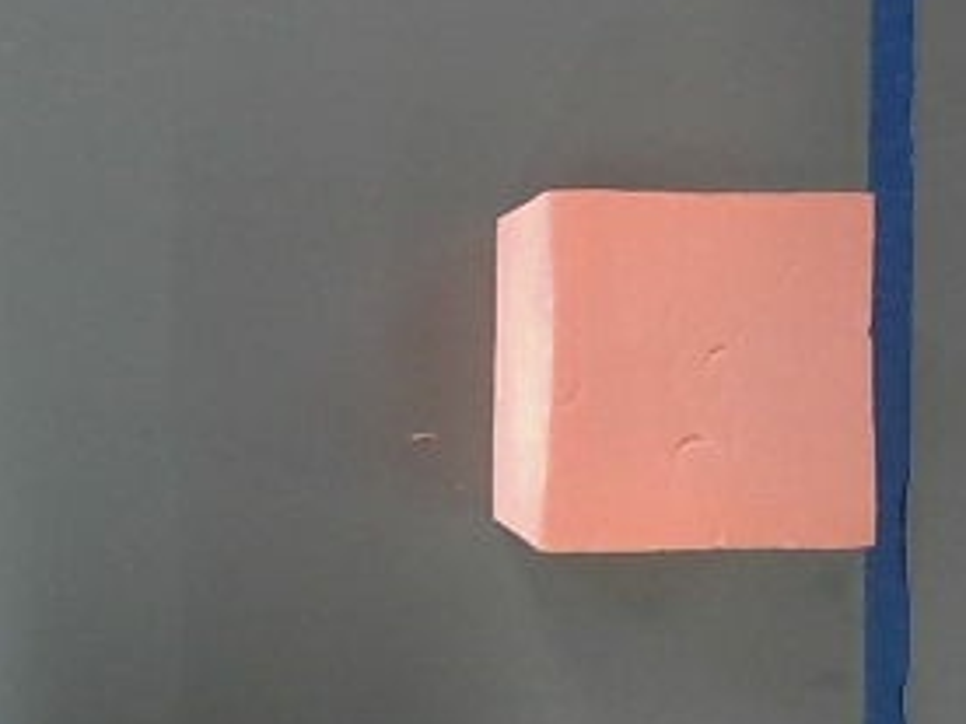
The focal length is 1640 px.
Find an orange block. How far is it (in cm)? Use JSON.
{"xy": [684, 372], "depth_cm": 27.8}
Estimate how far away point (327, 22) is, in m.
0.334
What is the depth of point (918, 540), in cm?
34.7
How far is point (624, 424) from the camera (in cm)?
27.8
